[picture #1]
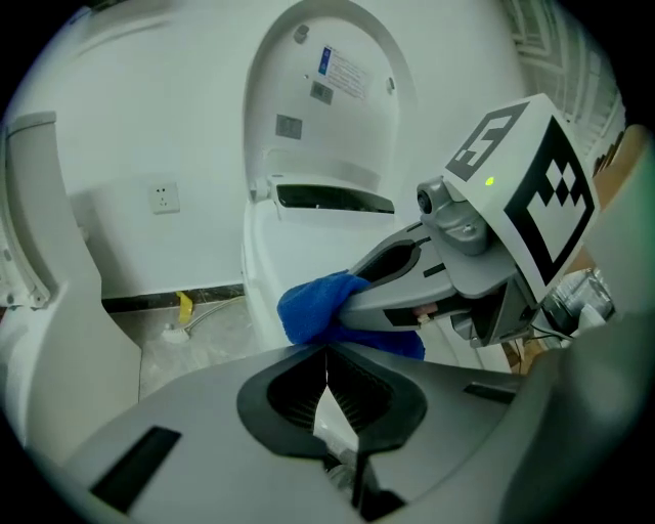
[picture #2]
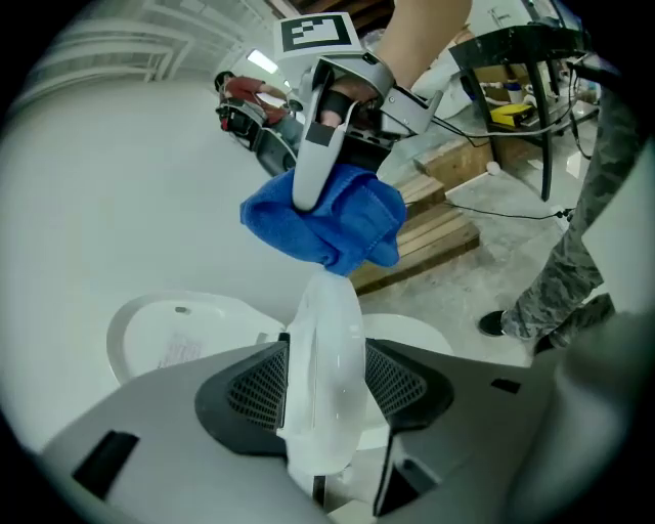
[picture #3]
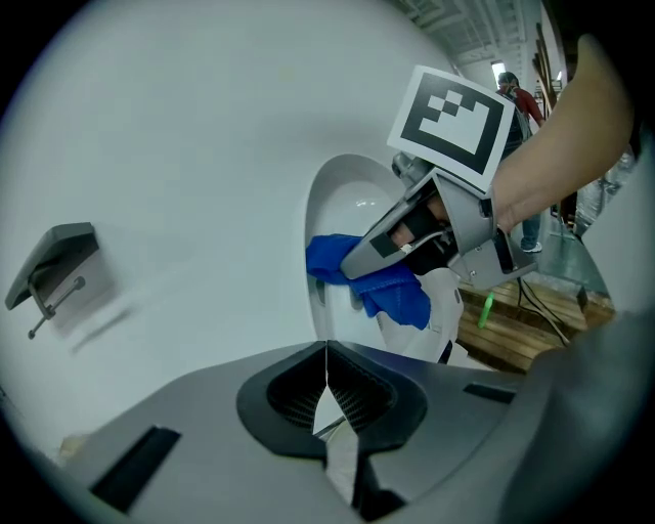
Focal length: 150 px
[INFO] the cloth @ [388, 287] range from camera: 6 inches
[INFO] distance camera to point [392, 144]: 3 inches
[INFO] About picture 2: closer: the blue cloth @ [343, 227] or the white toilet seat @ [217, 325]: the blue cloth
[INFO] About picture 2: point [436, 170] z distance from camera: 32 inches
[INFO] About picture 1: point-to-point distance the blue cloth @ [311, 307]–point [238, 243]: 19 inches
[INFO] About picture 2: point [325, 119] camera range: 4 inches
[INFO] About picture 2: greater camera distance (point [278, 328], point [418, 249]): point [418, 249]
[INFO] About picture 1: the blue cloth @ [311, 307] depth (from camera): 4 inches
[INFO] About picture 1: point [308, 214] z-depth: 9 inches
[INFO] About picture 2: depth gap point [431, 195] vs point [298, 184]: 26 inches
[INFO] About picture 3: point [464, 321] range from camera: 31 inches
